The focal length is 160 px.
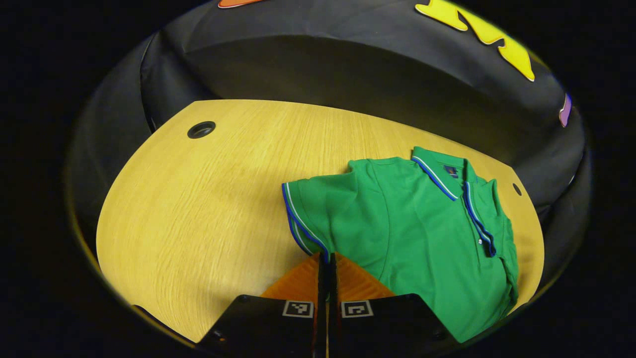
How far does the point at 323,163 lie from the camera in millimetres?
183

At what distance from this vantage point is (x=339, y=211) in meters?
0.13

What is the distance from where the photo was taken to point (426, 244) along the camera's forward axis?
0.12 metres

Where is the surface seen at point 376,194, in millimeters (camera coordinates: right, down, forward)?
(61, 15, 151)

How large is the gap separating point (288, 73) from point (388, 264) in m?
0.32

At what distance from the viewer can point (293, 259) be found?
0.388 feet

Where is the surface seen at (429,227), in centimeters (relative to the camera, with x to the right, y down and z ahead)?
(12.1, 5.7, 13.3)

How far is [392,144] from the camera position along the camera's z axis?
8.78 inches

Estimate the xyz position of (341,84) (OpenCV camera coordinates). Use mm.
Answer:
(41, -183, 218)

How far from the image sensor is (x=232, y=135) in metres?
0.19

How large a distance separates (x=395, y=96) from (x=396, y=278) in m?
0.30

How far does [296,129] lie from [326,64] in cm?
13.6

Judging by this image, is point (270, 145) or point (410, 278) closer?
point (410, 278)

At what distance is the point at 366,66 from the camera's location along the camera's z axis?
0.18 meters

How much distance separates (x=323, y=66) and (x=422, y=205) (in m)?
0.27

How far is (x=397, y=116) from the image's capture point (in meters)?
0.25

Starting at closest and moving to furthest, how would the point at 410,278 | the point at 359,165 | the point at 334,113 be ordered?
the point at 410,278 < the point at 359,165 < the point at 334,113

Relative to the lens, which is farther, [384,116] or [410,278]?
[384,116]

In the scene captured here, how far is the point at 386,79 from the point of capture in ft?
0.64

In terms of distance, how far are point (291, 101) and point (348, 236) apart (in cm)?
26.5

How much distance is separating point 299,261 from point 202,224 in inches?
4.11

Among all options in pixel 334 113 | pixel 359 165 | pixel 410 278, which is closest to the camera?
pixel 410 278

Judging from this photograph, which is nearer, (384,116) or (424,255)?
(424,255)
